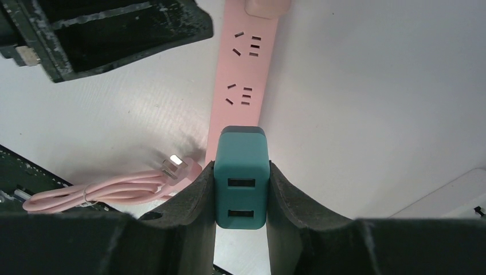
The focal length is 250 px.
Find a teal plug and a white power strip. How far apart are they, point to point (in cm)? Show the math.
Teal plug: pixel (242, 165), depth ≈ 11.5 cm
White power strip: pixel (453, 201), depth ≈ 23.5 cm
Offset in the image plane ≈ 20.8 cm
Depth offset = 23.5 − 11.5 = 12.0 cm
Distance = √(offset in the image plane² + depth offset²) = √(20.8² + 12.0²) = 24.0 cm
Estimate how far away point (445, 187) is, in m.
0.249
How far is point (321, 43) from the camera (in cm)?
22.4
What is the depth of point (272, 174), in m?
0.119
